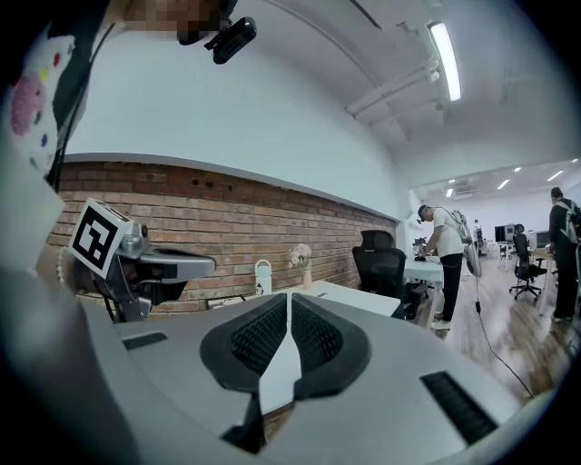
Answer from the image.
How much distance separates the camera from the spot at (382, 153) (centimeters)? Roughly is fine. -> 201 centimeters
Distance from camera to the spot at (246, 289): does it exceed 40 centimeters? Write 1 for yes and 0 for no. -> 1
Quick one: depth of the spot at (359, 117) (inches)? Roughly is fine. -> 60 inches
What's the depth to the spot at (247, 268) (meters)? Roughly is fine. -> 0.76 meters
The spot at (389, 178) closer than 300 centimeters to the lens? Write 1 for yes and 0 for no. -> 1
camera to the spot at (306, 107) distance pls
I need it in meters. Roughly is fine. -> 0.96 meters
